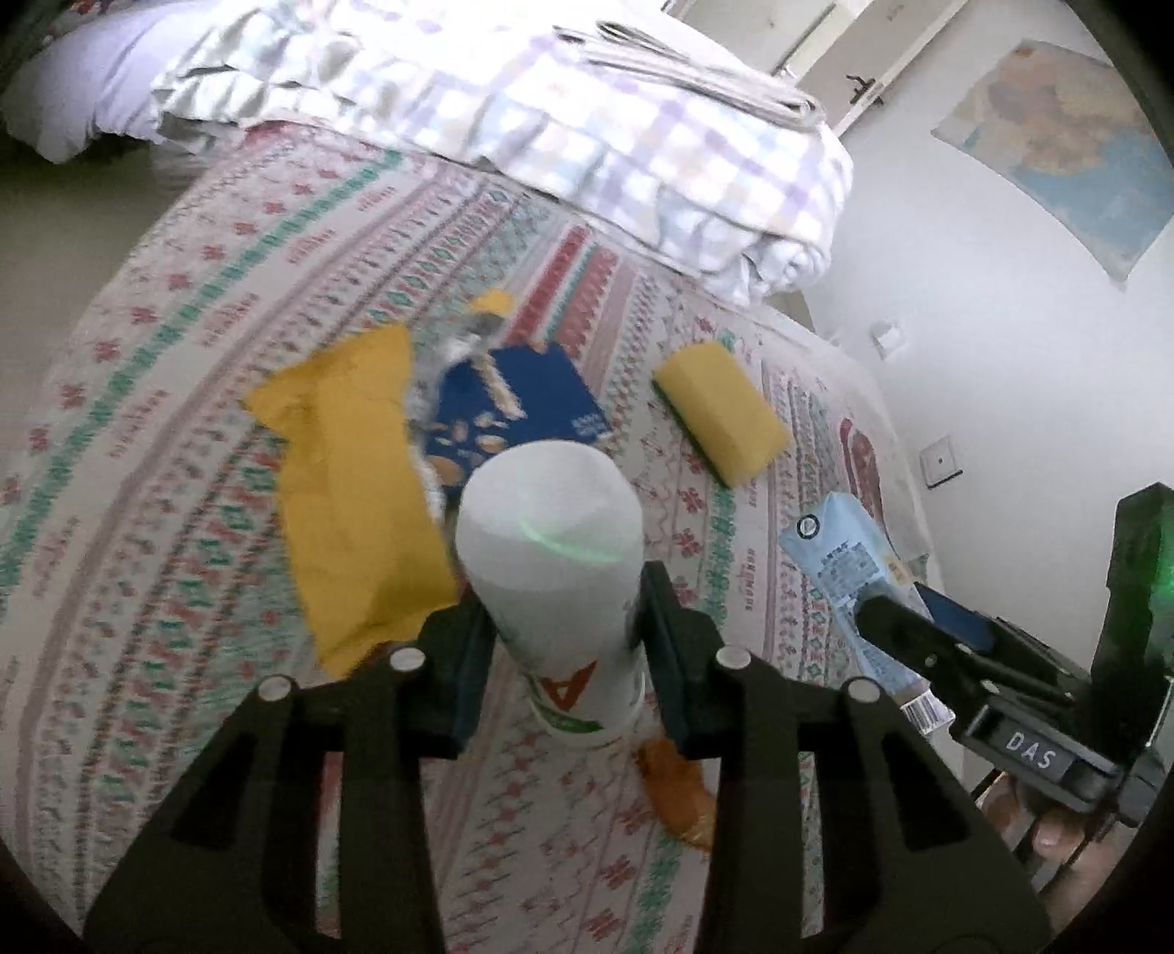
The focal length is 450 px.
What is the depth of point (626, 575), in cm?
8.3
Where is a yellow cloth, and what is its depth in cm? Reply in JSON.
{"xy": [345, 485], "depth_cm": 14.1}
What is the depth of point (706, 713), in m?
0.068
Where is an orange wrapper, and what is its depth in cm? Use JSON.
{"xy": [679, 793], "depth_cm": 14.8}
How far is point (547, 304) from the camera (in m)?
0.269
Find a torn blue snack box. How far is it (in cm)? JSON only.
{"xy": [507, 412], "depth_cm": 18.6}
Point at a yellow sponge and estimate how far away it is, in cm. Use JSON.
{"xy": [720, 412], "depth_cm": 25.0}
